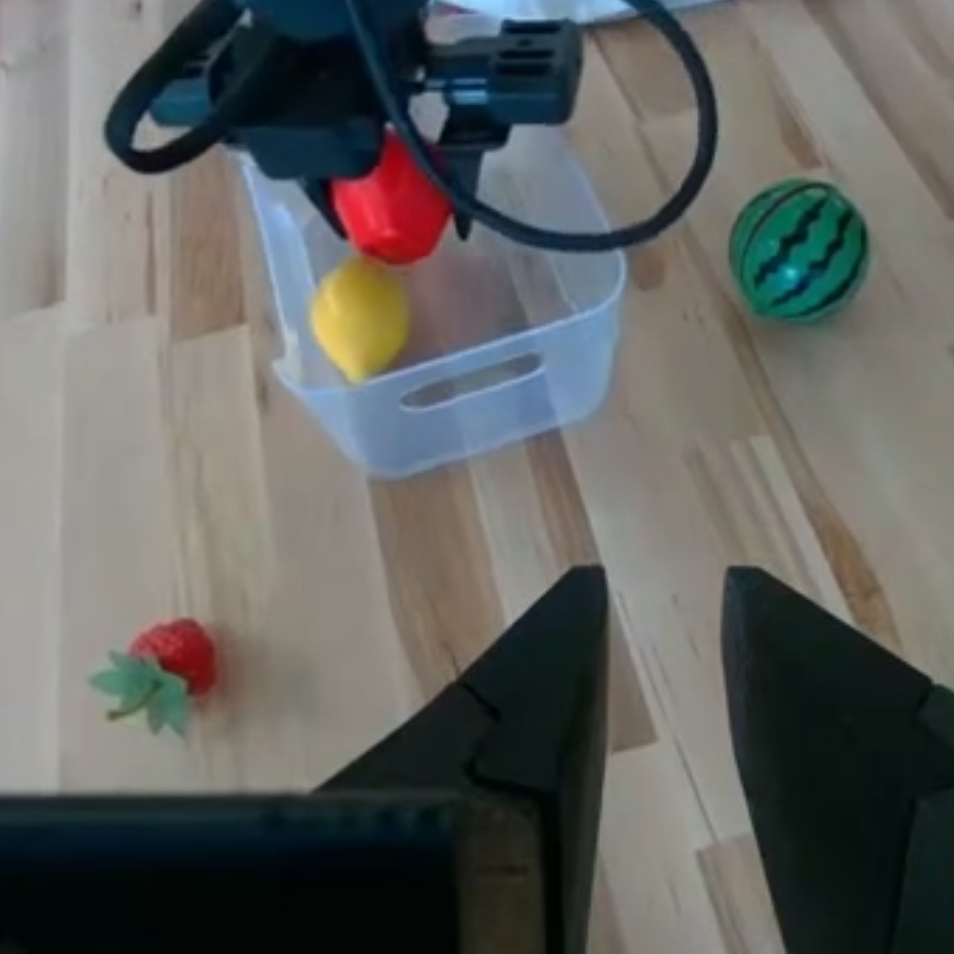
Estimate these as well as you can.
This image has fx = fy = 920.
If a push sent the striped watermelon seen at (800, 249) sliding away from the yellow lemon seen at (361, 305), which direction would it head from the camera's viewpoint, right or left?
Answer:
Right.
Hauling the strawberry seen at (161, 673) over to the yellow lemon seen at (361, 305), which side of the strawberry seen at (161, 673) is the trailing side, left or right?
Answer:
Left.
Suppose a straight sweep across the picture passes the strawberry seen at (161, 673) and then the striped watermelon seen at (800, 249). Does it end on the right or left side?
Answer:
Right.
